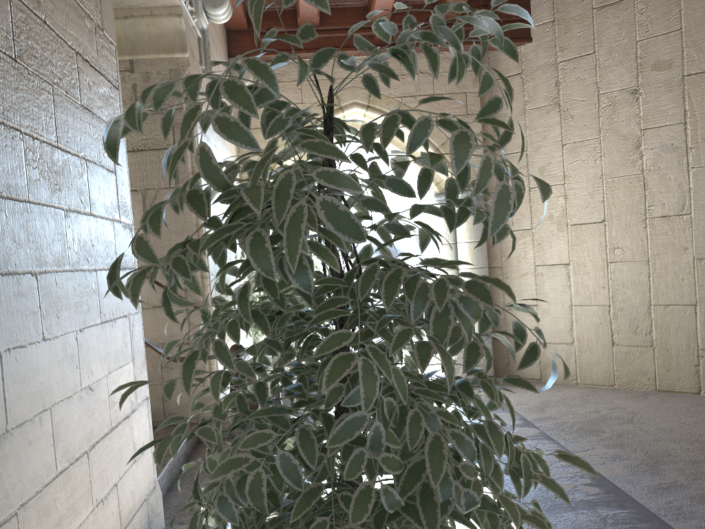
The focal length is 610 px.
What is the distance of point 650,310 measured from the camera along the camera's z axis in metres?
4.76

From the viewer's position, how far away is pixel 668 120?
15.0 feet

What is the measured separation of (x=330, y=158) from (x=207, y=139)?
304 cm

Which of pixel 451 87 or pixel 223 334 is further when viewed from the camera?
pixel 451 87

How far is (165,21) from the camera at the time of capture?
10.0 feet

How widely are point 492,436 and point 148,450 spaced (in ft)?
4.16

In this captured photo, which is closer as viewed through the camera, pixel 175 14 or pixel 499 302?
pixel 175 14

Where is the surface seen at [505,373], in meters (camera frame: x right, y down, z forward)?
(1.41, 0.74, 5.63)

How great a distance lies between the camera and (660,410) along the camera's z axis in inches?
167

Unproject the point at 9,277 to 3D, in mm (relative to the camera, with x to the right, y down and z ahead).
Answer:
(-614, -27, 1094)

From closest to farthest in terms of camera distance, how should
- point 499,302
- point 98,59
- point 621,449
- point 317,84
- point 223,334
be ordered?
point 317,84
point 223,334
point 98,59
point 621,449
point 499,302

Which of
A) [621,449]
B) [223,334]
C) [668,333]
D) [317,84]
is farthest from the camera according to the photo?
[668,333]

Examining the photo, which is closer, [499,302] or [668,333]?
[668,333]

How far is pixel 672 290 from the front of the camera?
4.65 m

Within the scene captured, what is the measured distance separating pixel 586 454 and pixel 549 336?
1946 millimetres

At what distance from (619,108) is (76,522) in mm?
4801

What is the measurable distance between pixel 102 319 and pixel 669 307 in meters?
4.38

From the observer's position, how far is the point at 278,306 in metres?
0.85

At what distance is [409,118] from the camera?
0.91 meters

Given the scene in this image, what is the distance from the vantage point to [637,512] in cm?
270

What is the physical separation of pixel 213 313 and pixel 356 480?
17.0 inches

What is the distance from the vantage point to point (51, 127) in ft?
4.36

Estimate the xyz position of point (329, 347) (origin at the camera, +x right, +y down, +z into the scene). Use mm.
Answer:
(-28, 67, 746)
